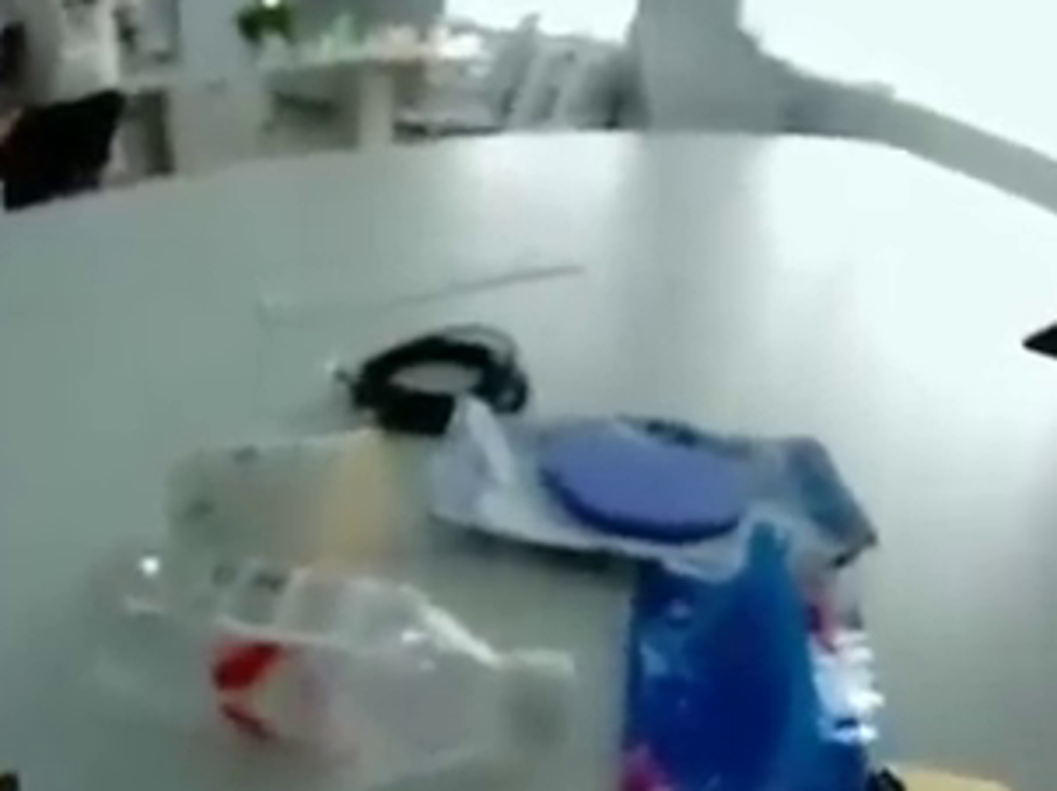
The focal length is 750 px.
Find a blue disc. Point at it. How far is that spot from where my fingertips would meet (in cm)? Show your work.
Where the fingertips would meet: pixel (422, 753), depth ≈ 12.4 cm
Blue disc: pixel (635, 484), depth ≈ 35.7 cm
Ahead = object depth − fingertip depth = 35.7 − 12.4 = 23.3 cm
Right of the fingertips ≈ 10.0 cm
Down from the fingertips ≈ -4.1 cm
Distance = √(ahead² + right² + down²) = √(23.3² + 10.0² + (-4.1)²) = 25.7 cm
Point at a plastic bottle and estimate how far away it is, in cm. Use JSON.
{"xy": [348, 670], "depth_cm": 22.4}
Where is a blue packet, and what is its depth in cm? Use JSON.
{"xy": [750, 698], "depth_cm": 22.7}
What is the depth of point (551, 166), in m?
1.01
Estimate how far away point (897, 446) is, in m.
0.41
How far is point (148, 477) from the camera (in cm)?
37.6
